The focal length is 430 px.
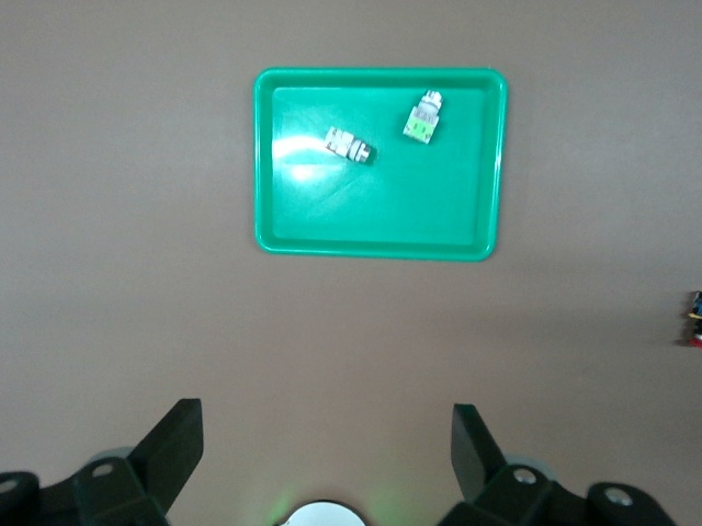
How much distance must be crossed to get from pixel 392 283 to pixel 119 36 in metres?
0.527

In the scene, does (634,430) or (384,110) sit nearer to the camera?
(384,110)

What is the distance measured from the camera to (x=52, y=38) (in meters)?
0.609

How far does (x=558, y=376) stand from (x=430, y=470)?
24.9 centimetres

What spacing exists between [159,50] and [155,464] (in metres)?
0.644

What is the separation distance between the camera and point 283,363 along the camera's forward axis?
0.665 m

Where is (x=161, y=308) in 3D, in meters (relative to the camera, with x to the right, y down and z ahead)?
(-0.303, 0.064, 0.667)

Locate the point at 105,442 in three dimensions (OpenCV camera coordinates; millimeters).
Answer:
(-423, 297, 717)

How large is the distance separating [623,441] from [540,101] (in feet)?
1.703

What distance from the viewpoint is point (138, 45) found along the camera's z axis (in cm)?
60.0

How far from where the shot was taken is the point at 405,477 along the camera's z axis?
2.237ft

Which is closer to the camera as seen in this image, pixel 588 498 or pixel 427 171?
pixel 588 498

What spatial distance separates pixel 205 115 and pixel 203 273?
23.2 centimetres

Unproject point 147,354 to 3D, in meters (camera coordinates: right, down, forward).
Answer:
(-0.334, 0.140, 0.682)

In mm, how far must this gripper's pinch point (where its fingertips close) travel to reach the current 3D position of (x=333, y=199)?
480

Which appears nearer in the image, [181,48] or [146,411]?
[181,48]

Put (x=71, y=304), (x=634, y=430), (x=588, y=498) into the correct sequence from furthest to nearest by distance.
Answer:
(x=71, y=304)
(x=634, y=430)
(x=588, y=498)

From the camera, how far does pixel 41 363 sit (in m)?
0.701

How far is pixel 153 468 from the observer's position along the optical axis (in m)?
0.115

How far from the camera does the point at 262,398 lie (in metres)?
0.679

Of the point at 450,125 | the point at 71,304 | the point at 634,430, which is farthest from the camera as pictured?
the point at 71,304

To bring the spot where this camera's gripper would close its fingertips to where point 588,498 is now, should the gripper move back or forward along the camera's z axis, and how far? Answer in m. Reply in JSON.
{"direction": "back", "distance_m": 0.064}

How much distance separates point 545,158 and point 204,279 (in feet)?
1.727

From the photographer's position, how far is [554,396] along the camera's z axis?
638 mm

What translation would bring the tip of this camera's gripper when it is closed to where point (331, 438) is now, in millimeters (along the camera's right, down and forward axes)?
(-26, 213, 516)

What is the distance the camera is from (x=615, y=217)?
1.925 ft

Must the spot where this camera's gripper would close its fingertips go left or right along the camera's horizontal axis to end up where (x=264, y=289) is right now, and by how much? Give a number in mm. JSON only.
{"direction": "left", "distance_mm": 126}
